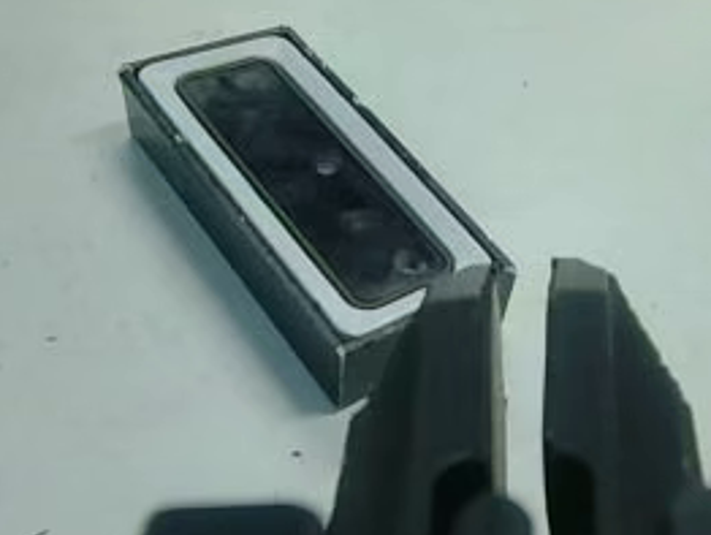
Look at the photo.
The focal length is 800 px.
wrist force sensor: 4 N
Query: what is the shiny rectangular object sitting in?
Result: It's sitting in an open box.
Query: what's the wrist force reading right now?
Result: 4 N
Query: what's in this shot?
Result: An open dark box holding a shiny black rectangular object in a white surround sits on a pale surface, with two dark gripper fingers in the foreground.
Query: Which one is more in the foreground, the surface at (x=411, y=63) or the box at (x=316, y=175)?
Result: Between the surface at (x=411, y=63) and the box at (x=316, y=175), the one more in the foreground is the box at (x=316, y=175).
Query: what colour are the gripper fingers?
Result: dark grey or black
